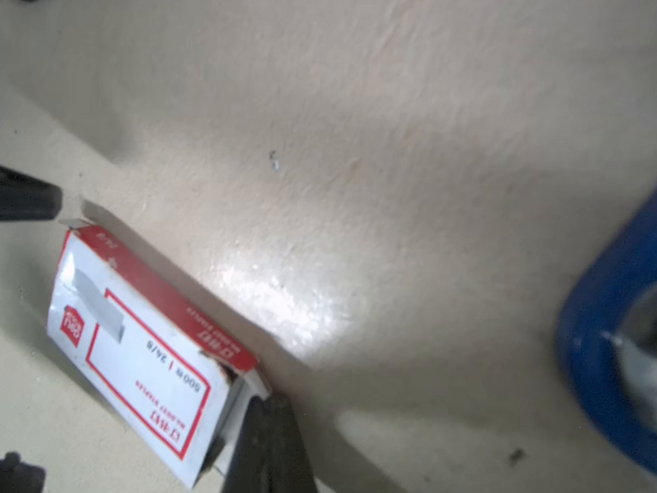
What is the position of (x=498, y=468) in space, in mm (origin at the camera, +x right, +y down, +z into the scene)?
(33, 41, 85)

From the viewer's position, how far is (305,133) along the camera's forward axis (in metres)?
0.084

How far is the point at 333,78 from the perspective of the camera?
8.0 centimetres

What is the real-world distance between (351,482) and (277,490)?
3.6 centimetres

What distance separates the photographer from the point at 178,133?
0.314 ft

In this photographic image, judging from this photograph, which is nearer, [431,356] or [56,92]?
[431,356]

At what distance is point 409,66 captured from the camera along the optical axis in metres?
0.075

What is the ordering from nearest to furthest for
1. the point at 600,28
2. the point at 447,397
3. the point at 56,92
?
the point at 600,28 → the point at 447,397 → the point at 56,92

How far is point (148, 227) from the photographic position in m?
0.106

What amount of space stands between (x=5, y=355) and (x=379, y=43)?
192mm

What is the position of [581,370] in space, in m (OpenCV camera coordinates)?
(0.040, 0.018, 0.070)

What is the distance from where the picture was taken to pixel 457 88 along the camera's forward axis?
73 mm

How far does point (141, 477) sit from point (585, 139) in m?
0.154

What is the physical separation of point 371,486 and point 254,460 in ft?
0.118

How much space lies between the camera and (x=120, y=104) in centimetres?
10.1

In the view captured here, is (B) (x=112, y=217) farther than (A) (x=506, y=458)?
Yes

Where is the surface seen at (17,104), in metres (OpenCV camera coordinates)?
(-0.117, -0.050, 0.117)

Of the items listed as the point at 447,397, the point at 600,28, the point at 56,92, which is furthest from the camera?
the point at 56,92

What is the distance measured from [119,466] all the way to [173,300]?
74mm

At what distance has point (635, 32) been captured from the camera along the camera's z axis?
64mm

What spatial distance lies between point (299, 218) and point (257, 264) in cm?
1.7

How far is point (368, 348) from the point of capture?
0.089 meters

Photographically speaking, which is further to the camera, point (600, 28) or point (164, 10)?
point (164, 10)
